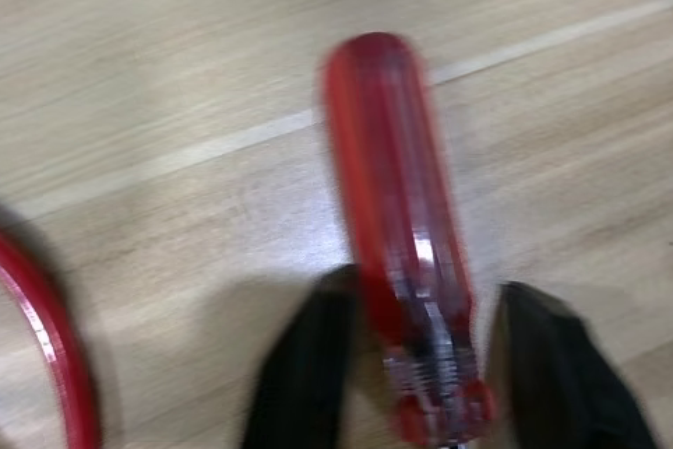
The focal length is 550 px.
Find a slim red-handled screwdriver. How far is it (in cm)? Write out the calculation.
Position in the image: (405, 284)
Opposite edges: (357, 37), (451, 447)
Apparent span = √((451 − 357)² + (447 − 37)²) = 421 px
Real span ≈ 8.2 cm
Distance from the camera = focal length × real span ÷ apparent span = 550 × 8.2 ÷ 421 = 10.7 cm
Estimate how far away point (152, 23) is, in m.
0.129
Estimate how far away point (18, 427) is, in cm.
11.8
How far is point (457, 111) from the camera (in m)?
0.129
